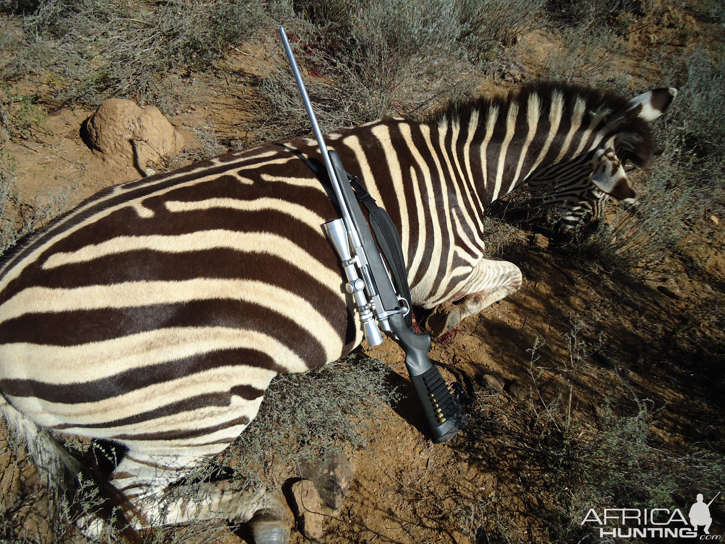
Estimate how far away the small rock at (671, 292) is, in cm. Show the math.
Edges: (658, 286), (686, 296)
Actual size ≈ 27.2 cm
Apparent size = √((686 − 658)² + (296 − 286)²) = 30 px
Focal length ≈ 360 px
Distance = focal length × actual size ÷ apparent size = 360 × 27.2 ÷ 30 = 326.4 cm
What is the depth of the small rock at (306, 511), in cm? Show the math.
Edges: (304, 479), (314, 542)
Actual size ≈ 40.4 cm
Apparent size = √((314 − 304)² + (542 − 479)²) = 64 px
Distance = focal length × actual size ÷ apparent size = 360 × 40.4 ÷ 64 = 227.2 cm
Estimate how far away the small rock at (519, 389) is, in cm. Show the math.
Edges: (512, 382), (530, 392)
Actual size ≈ 15.6 cm
Apparent size = √((530 − 512)² + (392 − 382)²) = 21 px
Distance = focal length × actual size ÷ apparent size = 360 × 15.6 ÷ 21 = 267.4 cm
